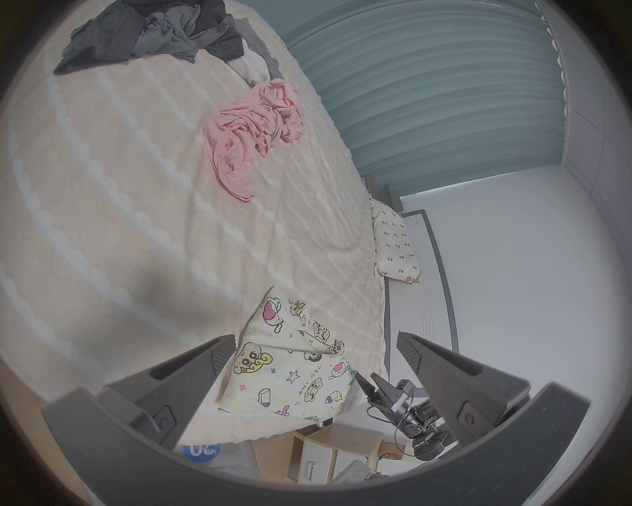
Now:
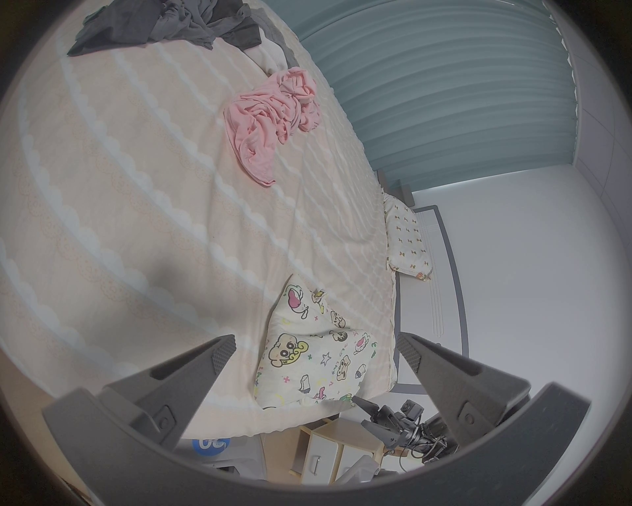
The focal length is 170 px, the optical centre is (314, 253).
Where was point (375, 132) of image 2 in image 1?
[363, 139]
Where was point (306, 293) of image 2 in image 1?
[285, 305]
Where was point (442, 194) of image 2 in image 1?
[431, 198]
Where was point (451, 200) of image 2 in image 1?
[439, 203]
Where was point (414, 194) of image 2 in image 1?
[402, 199]
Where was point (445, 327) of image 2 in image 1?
[435, 330]
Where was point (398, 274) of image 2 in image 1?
[386, 278]
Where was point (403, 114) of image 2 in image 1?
[390, 121]
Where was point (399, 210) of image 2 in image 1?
[387, 215]
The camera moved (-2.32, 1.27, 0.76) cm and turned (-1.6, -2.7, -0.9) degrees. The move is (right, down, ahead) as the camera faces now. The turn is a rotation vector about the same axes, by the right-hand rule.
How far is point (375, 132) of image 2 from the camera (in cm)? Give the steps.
Same point in image 1: (363, 139)
Lens distortion: too large to triangulate
Depth by eye ≈ 119.4 cm
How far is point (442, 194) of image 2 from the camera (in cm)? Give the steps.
Same point in image 1: (431, 198)
Lens distortion: too large to triangulate
Depth by eye ≈ 138.5 cm
